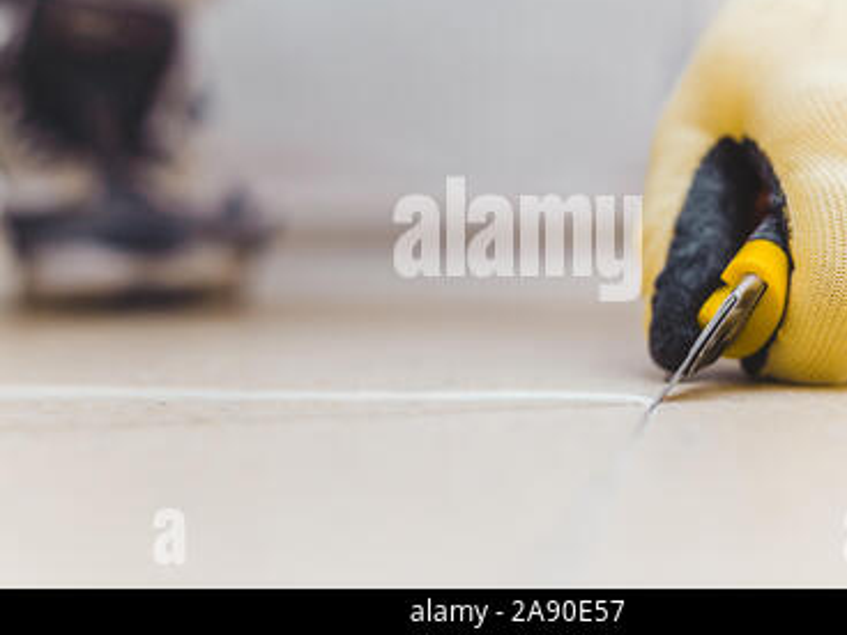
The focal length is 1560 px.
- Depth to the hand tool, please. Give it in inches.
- 15.6 in
